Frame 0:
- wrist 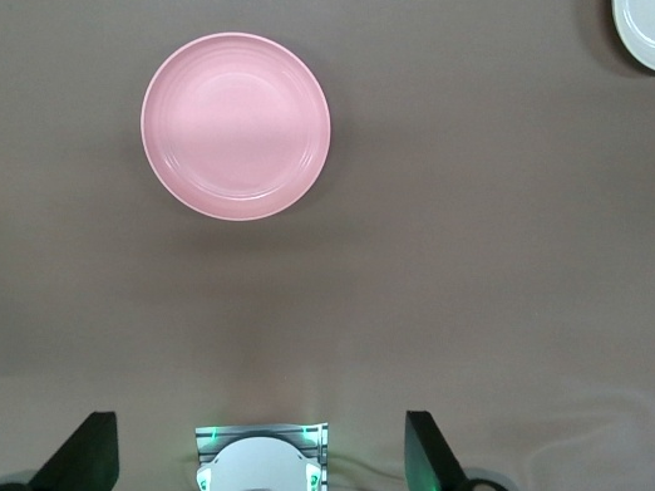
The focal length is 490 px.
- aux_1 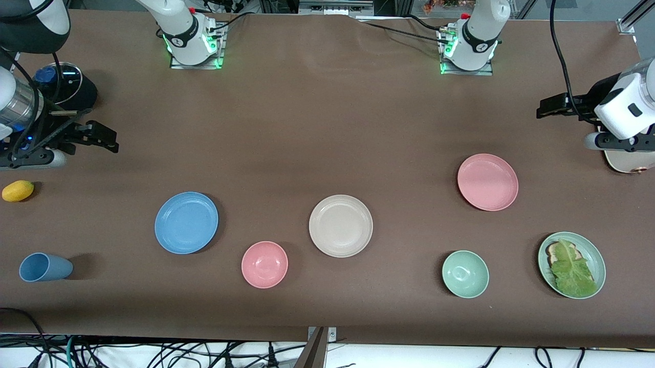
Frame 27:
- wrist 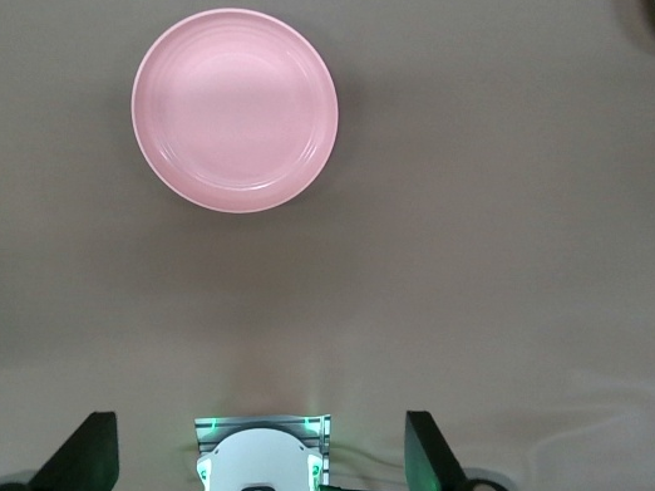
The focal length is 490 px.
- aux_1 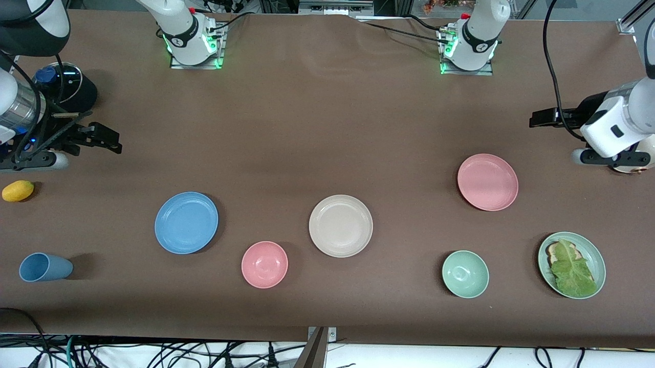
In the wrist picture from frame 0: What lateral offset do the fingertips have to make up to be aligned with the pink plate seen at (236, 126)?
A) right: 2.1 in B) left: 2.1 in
B
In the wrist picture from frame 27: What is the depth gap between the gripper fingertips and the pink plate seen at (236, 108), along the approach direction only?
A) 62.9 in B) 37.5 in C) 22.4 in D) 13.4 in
D
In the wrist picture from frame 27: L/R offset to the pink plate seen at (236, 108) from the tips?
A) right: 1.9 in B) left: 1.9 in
B
